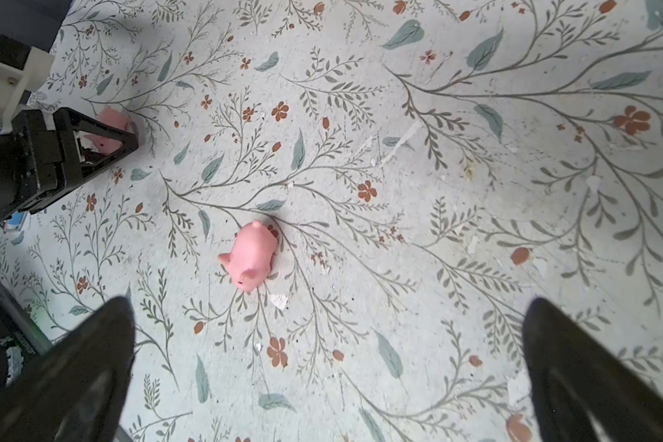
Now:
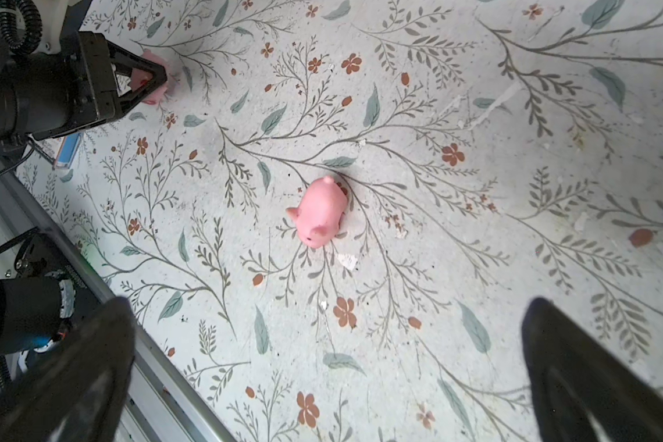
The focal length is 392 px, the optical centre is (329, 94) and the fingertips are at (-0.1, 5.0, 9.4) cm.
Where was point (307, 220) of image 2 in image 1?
[238, 265]
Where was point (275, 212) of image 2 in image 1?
[214, 259]
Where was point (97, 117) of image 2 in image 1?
[40, 188]
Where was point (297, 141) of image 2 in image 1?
[233, 187]
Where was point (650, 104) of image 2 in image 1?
[522, 135]
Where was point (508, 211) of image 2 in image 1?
[414, 240]
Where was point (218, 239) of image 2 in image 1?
[162, 290]
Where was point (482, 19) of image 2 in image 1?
[388, 65]
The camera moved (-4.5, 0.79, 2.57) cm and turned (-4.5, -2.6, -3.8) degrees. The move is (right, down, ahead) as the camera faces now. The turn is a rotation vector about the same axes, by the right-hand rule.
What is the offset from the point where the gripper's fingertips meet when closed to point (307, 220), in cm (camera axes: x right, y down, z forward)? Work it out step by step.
Same point in image 1: (238, 265)
Lens distortion: small
With the camera's turn undone = (238, 265) rotated by (4.5, 2.6, 3.8) degrees = (249, 223)
Parallax in x = 249 - 307 = -58 px
Pixels from centre = 249 - 329 = -80 px
Depth = (focal length * move right - pixels from centre * move ahead) / parallax = (392 * (-4.5) - (-80) * 2.57) / (-58) = (-1764 - (-205.6)) / (-58) = -1558.4 / (-58) = 26.9 cm
Right of the camera ≈ -1.5 cm
Down from the camera ≈ 8.1 cm
From the fingertips = (right, down, depth) - fingertips = (-1.5, 8.1, 26.9) - (-0.1, 5.0, 9.4) = (-1.4, 3.1, 17.5) cm
Would the fingertips close on that exact spot? no
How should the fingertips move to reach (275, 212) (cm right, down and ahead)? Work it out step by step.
Same point in image 1: (214, 259)
Lens distortion: small
With the camera's turn undone = (214, 259) rotated by (4.5, 2.6, 3.8) degrees = (227, 215)
Parallax in x = 227 - 275 = -48 px
Pixels from centre = 227 - 329 = -102 px
Depth = (focal length * move right - pixels from centre * move ahead) / parallax = (392 * (-4.5) - (-102) * 2.57) / (-48) = (-1764 - (-262.14)) / (-48) = -1501.86 / (-48) = 31.3 cm
Right of the camera ≈ -4.2 cm
Down from the camera ≈ 8.8 cm
From the fingertips = (right, down, depth) - fingertips = (-4.2, 8.8, 31.3) - (-0.1, 5.0, 9.4) = (-4.1, 3.8, 21.9) cm
Would the fingertips close on that exact spot? no
